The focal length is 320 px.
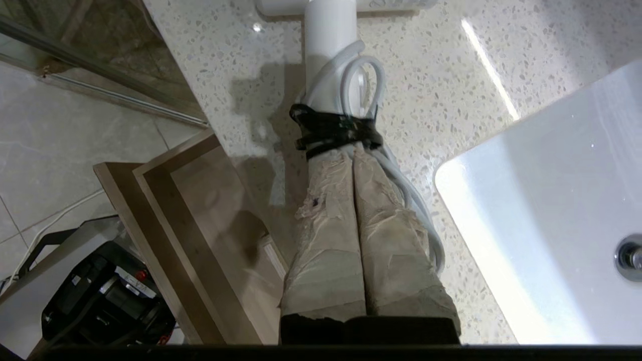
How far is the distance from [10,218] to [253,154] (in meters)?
1.12

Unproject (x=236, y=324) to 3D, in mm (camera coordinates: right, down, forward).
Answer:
(-212, 356, 795)

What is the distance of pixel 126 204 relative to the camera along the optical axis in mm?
626

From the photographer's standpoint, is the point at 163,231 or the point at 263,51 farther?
the point at 163,231

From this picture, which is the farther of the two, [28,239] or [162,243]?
[28,239]

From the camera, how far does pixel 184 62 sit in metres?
0.26

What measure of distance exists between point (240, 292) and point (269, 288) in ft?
0.25

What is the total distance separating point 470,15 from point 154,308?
0.96 meters

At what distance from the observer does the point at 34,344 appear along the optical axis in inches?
31.55

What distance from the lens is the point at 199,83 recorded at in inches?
10.32

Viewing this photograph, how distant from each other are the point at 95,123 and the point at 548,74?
3.602 ft

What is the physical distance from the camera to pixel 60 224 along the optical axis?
97.7cm

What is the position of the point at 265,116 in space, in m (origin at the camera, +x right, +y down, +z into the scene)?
(-0.046, -0.053, 0.262)

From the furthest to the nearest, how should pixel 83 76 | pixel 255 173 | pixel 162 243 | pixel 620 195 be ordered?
pixel 83 76 > pixel 162 243 > pixel 620 195 > pixel 255 173

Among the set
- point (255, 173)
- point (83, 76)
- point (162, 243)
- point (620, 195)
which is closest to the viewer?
point (255, 173)

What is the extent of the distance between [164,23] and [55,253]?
0.86 metres

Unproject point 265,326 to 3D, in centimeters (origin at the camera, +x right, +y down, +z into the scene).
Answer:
(-15.2, 39.3, 86.2)

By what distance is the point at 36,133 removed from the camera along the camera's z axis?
0.93m

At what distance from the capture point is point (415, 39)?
267mm

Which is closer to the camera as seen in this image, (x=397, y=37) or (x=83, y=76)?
(x=397, y=37)

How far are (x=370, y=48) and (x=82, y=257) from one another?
921 mm

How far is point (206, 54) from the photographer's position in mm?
261

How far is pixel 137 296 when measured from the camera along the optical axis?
0.86m
